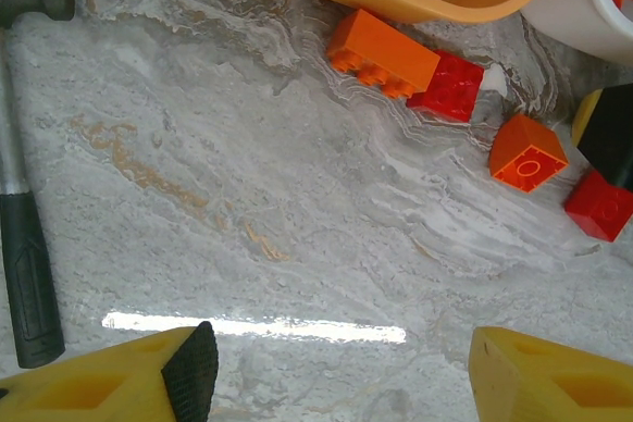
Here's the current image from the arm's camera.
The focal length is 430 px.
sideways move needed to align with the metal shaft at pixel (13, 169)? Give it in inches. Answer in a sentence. Taken left-right from the claw, the metal shaft at pixel (13, 169) is located 5.5 inches to the left.
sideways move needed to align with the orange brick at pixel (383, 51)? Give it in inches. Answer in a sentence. Taken left-right from the claw, the orange brick at pixel (383, 51) is located 0.8 inches to the right.
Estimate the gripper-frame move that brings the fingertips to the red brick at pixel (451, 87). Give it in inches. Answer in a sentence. In the gripper's own frame, the offset from the fingertips to the red brick at pixel (451, 87) is 2.4 inches to the right, 0.9 inches up and 6.4 inches forward.
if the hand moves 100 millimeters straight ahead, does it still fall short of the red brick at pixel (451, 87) yes
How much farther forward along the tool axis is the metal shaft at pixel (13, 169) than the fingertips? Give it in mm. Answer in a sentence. The along-axis distance from the fingertips to the metal shaft at pixel (13, 169) works out to 96 millimeters.
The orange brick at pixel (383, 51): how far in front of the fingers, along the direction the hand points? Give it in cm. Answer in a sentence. The gripper's remaining advance to be level with the orange brick at pixel (383, 51) is 14.1 centimeters.
